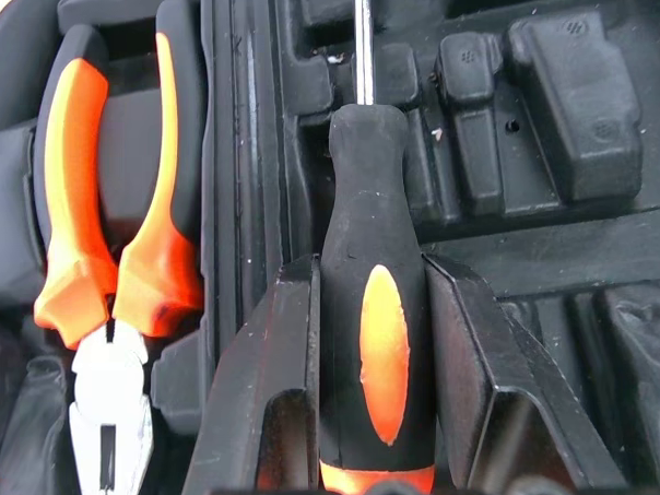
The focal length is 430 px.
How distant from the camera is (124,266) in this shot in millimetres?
109

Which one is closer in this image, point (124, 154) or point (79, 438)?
point (79, 438)

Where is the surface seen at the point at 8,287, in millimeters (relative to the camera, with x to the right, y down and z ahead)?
(-91, 12, 122)

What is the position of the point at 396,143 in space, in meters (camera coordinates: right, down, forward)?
(0.016, -0.025, 0.105)

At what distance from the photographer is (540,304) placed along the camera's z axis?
103 mm

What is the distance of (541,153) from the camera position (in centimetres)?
10.8

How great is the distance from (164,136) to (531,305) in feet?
0.346

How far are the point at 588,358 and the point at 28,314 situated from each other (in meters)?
0.147

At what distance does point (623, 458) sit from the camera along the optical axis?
3.47 inches

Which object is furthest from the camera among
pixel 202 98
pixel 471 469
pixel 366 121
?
pixel 202 98

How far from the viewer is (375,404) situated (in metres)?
0.074

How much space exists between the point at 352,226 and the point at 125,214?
0.076 meters

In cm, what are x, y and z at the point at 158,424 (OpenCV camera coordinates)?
(-4.1, 4.3, 10.4)

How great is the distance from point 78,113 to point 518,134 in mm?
128

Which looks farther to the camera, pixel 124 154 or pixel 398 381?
pixel 124 154

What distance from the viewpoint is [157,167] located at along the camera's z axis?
4.91 inches

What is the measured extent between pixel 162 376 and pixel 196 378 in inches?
0.41

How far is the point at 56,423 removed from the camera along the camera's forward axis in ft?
0.362

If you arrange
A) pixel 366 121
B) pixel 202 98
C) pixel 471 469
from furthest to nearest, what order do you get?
pixel 202 98, pixel 366 121, pixel 471 469

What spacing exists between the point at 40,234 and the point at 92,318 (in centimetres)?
3.3

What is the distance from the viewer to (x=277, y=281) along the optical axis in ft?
0.257

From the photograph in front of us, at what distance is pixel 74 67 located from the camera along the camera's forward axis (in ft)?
0.444

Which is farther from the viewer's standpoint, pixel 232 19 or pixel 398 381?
pixel 232 19
